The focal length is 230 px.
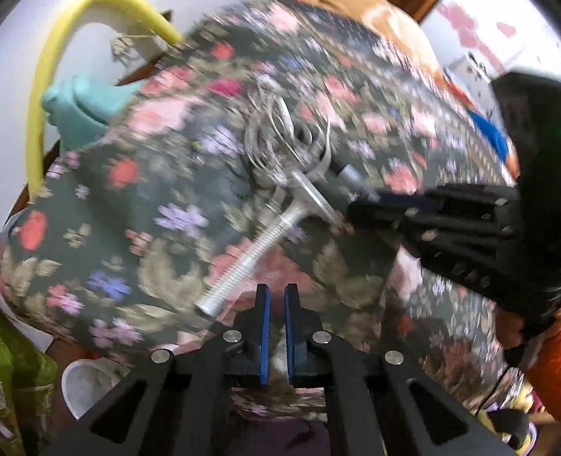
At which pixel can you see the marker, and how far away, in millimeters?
(350, 176), 156 millimeters

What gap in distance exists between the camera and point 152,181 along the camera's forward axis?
0.130 m

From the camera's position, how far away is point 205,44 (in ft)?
0.646

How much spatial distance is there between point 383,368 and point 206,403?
0.053 metres

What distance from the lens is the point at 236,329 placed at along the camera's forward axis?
8.1cm

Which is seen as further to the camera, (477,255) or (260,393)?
(260,393)

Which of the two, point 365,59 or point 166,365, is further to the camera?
point 365,59

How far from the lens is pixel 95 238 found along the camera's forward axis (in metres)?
0.113

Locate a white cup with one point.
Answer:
(85,383)

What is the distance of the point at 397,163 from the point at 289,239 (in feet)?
0.486

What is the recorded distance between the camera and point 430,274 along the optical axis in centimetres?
20.4

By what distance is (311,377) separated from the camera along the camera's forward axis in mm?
61

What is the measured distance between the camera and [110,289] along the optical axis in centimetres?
10.1

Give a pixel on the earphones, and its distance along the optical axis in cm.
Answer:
(285, 133), 16.2 cm

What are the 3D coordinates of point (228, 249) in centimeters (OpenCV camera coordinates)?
(-3.2, 1.3, 13.9)

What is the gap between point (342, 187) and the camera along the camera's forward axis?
0.596 feet

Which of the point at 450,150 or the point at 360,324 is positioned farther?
the point at 450,150

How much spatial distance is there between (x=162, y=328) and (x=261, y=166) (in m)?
0.119

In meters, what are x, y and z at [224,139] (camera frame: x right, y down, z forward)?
(-0.039, -0.062, 0.152)

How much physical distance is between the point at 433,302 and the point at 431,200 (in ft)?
0.419
